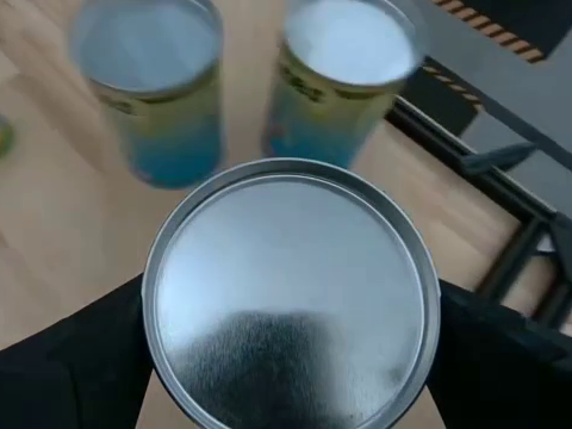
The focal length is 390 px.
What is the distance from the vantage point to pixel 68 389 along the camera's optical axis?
56mm

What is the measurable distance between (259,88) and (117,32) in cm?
15.9

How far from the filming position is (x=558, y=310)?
1.303 ft

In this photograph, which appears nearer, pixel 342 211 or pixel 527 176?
pixel 342 211

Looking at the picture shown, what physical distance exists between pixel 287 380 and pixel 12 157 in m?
0.433

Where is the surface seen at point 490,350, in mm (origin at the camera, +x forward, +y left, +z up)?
(74, -37, -25)

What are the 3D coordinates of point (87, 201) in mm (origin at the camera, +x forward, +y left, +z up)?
(385, 206, 13)

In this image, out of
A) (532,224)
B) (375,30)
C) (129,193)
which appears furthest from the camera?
(532,224)

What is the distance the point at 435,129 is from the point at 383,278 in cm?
40.0

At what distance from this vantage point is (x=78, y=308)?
347 mm

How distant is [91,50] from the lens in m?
0.165

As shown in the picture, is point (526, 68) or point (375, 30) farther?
point (526, 68)

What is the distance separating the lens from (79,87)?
0.432m

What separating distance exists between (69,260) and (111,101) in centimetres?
25.4

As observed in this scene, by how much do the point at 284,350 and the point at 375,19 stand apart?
0.169 metres

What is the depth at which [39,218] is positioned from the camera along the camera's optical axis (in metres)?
0.371

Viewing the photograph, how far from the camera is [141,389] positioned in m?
0.085

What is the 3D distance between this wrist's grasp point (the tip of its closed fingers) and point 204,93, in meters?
0.109

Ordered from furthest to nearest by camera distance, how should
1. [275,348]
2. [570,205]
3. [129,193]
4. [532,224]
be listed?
1. [570,205]
2. [532,224]
3. [129,193]
4. [275,348]

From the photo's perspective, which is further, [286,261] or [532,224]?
[532,224]

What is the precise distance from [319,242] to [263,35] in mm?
314

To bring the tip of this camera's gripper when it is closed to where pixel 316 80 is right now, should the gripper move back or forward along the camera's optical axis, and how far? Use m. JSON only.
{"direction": "forward", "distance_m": 0.066}

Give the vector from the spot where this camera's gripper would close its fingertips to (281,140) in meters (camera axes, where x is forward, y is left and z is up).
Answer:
(0.120, 0.003, 0.063)

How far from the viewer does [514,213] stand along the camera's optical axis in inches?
17.51

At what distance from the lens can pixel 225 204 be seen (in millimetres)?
100

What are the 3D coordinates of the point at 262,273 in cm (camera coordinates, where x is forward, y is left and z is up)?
(9.5, 0.6, -1.5)

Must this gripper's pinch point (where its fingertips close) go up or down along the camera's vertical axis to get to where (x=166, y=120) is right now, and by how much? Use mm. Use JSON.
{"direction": "up", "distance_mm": 63}
